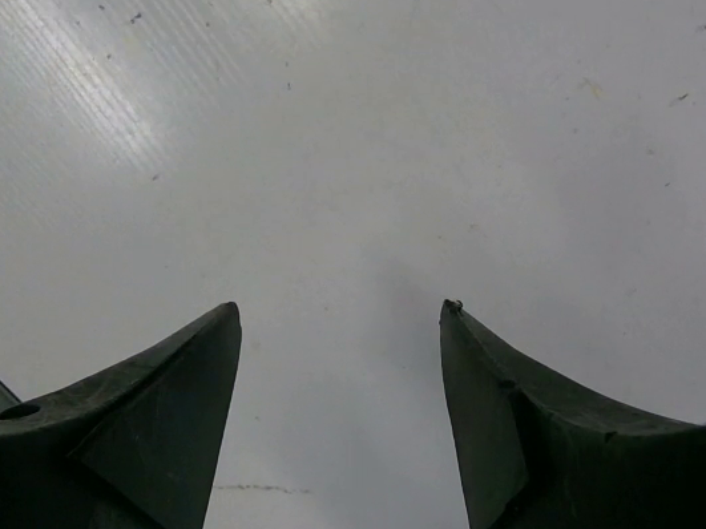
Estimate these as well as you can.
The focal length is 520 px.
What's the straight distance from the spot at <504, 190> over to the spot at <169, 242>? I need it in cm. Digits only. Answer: 17.3
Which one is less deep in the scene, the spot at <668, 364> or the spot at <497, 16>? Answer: spot at <497, 16>
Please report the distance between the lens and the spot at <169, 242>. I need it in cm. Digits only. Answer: 26.6
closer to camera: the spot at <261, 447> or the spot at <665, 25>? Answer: spot at <665, 25>
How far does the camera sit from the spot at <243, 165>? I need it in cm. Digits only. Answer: 25.9
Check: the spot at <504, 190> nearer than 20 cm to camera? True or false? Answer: false
